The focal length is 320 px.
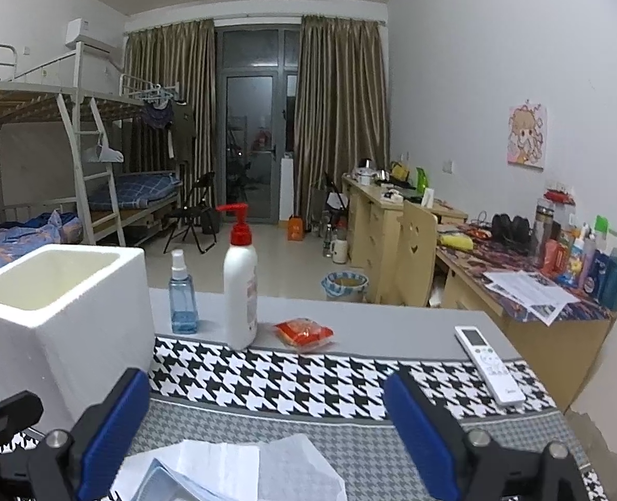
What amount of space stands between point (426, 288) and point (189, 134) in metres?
3.325

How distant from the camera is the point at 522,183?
4.147ft

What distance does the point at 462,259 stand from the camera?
3.014 ft

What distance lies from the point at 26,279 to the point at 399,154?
3.461 m

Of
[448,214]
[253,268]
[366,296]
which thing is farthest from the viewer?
[366,296]

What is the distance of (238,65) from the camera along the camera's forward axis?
11.550ft

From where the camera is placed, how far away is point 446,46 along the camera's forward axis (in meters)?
1.891

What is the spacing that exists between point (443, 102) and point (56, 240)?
2705 mm

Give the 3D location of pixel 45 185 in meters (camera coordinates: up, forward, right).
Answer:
(0.713, 2.241, -2.451)

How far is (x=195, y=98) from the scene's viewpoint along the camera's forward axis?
135.25 inches

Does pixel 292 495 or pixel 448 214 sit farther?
pixel 448 214

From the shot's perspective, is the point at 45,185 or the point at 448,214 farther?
the point at 45,185

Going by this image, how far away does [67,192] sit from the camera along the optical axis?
259.1 centimetres

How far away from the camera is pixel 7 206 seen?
5.576 feet

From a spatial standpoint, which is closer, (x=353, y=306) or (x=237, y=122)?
(x=353, y=306)

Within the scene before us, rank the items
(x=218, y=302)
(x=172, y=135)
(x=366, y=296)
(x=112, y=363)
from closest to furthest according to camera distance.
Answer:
1. (x=112, y=363)
2. (x=218, y=302)
3. (x=366, y=296)
4. (x=172, y=135)

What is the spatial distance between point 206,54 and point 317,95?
146.6 centimetres

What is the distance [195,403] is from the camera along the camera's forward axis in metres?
0.318

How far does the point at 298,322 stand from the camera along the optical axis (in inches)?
18.48

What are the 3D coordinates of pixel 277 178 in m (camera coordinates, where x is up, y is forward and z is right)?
(0.921, 3.973, -0.380)

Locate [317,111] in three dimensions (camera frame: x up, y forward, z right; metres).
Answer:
(1.657, 3.559, 0.149)

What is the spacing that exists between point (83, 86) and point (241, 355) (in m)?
3.798

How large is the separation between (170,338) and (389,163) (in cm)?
368.1
